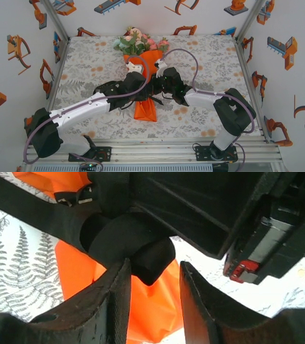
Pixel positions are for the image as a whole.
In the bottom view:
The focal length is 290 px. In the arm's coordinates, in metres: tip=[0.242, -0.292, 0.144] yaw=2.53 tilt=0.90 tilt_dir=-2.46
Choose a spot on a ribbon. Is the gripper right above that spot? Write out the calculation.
Ribbon: pixel (140, 251)
Going straight down, the gripper lands at: (151, 264)
Error right in the image ≈ -0.007 m
Error up in the image ≈ 0.008 m
Image right, in the arm's axes = (cos(yaw), sin(yaw)) = (cos(2.53), sin(2.53)) = (-0.819, 0.574)
Image up, in the arm's axes = (-sin(yaw), cos(yaw)) = (-0.574, -0.819)
Move = error right × image right + error up × image up = -0.007 × (-0.819, 0.574) + 0.008 × (-0.574, -0.819) = (0.001, -0.011) m
Goal = tip + move = (0.242, -0.292) + (0.001, -0.011) = (0.243, -0.303) m
Length of the move = √(0.001² + (-0.011)²) = 0.011 m
Lined up (within 0.02 m)? 0.011 < 0.02, so yes
